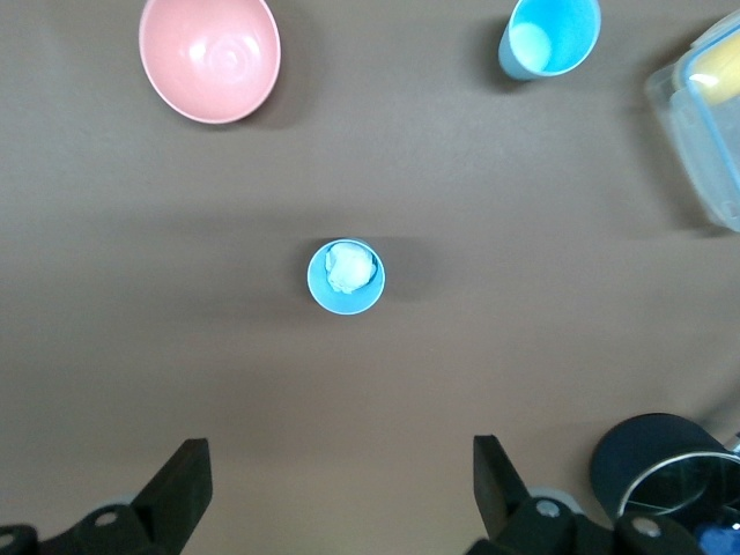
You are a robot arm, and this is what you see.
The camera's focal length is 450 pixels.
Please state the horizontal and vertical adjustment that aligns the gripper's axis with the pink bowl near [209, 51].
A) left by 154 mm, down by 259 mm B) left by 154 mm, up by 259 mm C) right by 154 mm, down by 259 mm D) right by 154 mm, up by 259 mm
B
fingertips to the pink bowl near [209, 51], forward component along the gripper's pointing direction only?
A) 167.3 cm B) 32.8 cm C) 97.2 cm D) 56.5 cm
B
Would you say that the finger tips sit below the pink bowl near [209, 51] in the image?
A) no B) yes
B
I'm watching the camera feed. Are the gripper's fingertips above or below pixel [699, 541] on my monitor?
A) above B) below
A
